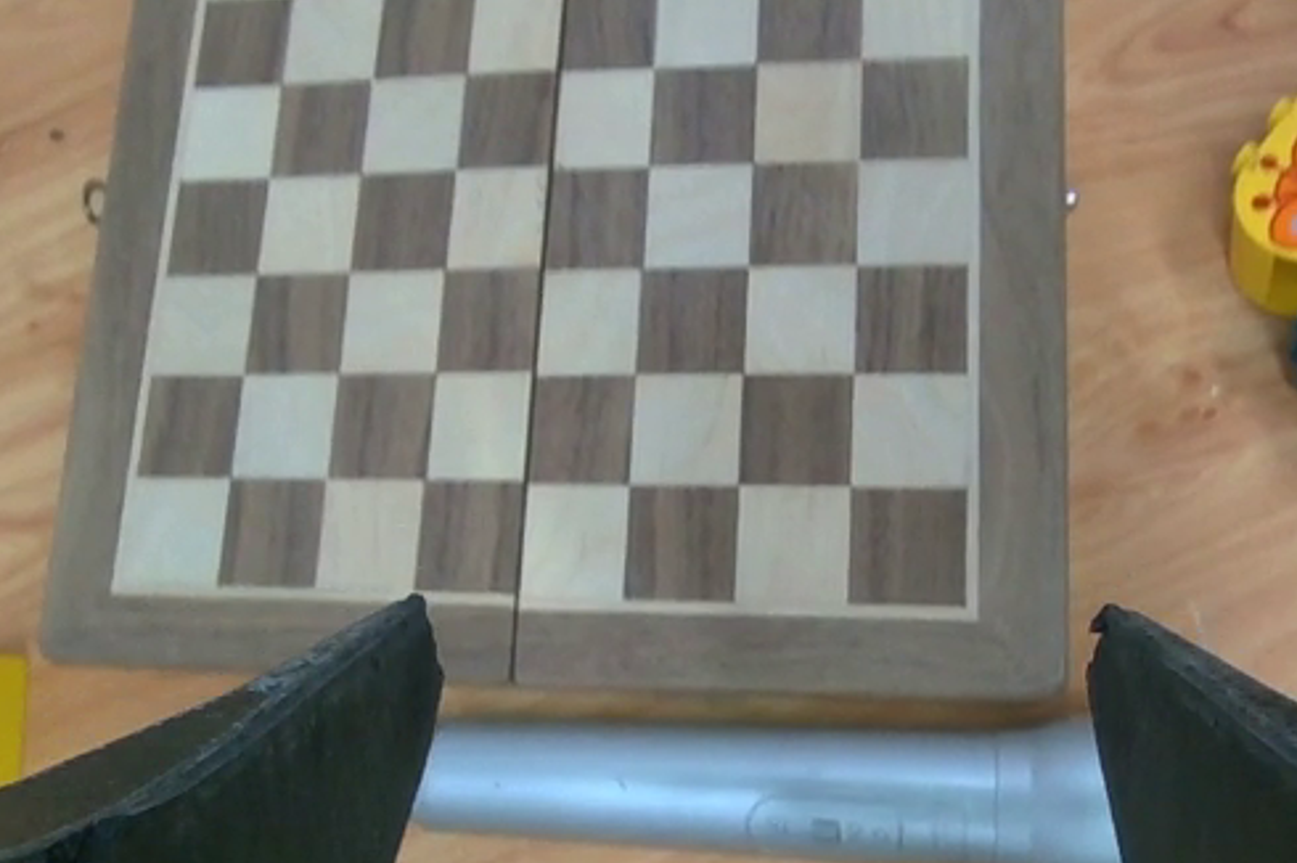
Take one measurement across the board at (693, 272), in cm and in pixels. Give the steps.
Actual size ≈ 28.5 cm
Edges: (96, 272), (1062, 272)
Apparent size = 1062 - 96 = 966 px
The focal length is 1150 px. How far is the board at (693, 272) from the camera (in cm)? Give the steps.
Distance = focal length * actual size / apparent size = 1150 * 28.5 / 966 = 33.9 cm
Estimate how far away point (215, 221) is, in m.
0.342
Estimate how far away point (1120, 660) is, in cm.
13.6
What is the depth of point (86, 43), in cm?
39.0
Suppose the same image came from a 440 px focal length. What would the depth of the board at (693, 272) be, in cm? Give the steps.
Distance = focal length * actual size / apparent size = 440 * 28.5 / 966 = 13.0 cm
